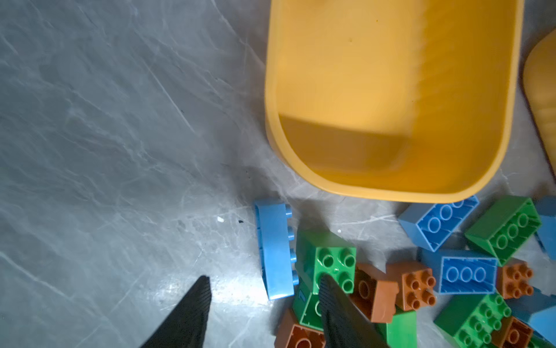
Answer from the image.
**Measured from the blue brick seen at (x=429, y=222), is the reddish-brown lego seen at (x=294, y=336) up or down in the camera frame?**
down

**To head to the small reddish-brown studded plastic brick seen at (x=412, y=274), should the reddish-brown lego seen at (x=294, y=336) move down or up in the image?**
up

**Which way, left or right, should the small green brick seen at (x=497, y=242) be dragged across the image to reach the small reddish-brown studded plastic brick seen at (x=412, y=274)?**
left

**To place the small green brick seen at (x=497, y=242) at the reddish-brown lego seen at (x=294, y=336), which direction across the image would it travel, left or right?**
left

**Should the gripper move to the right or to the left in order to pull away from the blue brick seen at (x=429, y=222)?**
left

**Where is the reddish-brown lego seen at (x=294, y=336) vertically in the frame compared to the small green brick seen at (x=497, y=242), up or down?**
down

